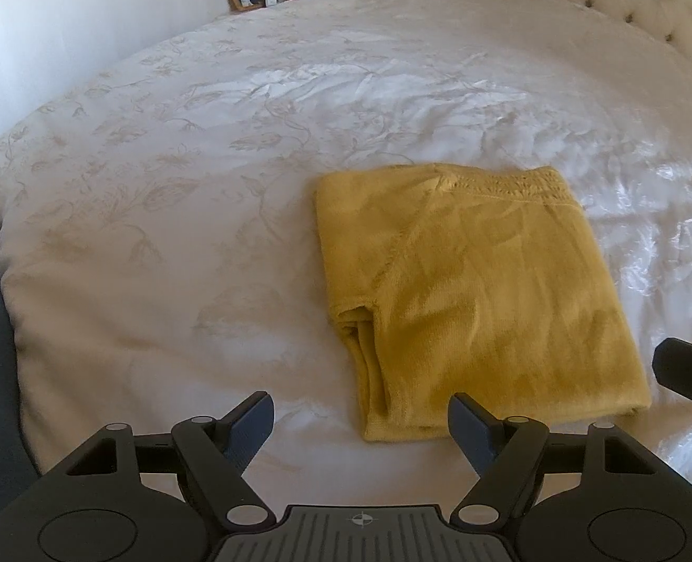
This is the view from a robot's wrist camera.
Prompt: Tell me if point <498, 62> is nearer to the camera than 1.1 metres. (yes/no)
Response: yes

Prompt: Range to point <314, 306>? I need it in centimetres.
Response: Point <314, 306> sits about 27.7 centimetres away.

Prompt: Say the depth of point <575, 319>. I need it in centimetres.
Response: It's 23.7 centimetres away.

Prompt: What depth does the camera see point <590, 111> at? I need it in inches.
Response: It's 20.8 inches away.

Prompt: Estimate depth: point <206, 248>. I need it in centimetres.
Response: It's about 32.4 centimetres away.

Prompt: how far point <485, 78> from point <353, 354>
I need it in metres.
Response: Roughly 0.582 metres.

